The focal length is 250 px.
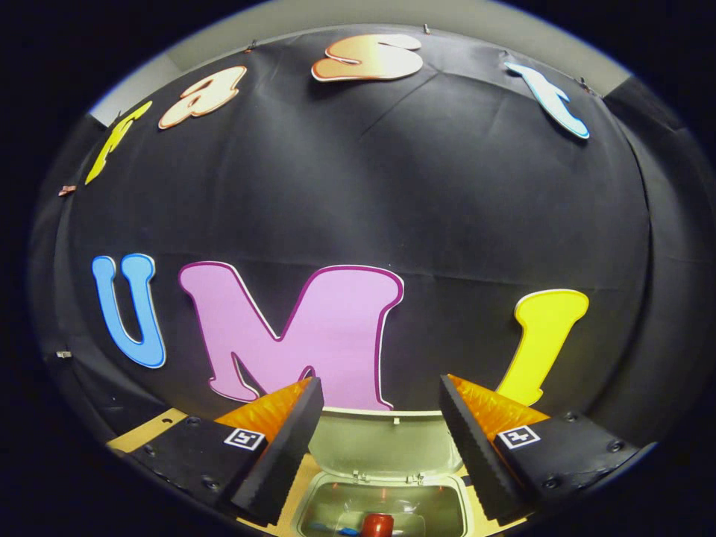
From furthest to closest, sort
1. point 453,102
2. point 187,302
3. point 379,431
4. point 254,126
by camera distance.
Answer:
1. point 187,302
2. point 254,126
3. point 453,102
4. point 379,431

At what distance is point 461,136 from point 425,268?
0.213 metres

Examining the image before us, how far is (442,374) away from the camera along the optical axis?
300mm

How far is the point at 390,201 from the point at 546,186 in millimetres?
235

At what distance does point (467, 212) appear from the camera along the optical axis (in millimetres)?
267

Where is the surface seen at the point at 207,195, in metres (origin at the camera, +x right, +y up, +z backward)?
(-0.232, 0.126, -0.299)

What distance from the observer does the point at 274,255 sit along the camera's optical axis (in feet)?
0.978

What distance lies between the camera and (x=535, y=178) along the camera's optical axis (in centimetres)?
24.8

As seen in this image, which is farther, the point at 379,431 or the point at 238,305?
the point at 238,305

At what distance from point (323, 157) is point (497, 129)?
254 mm

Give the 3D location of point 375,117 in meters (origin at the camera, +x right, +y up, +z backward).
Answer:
(0.018, 0.235, -0.268)

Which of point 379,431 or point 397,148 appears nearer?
point 379,431

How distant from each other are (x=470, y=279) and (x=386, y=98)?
312 mm

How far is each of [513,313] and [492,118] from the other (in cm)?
32.7

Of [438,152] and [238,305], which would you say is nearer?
[438,152]

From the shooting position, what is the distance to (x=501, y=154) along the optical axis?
0.251m

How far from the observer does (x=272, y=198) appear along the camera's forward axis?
11.47 inches

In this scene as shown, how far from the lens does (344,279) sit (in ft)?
0.953

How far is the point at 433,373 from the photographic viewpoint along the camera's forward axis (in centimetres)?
30.1

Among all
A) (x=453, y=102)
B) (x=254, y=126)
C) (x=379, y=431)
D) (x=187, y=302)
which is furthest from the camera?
(x=187, y=302)

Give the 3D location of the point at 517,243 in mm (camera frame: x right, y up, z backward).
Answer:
(207, 39, -262)

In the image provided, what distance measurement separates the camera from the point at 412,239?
278mm

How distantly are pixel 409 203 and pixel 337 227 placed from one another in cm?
9.3
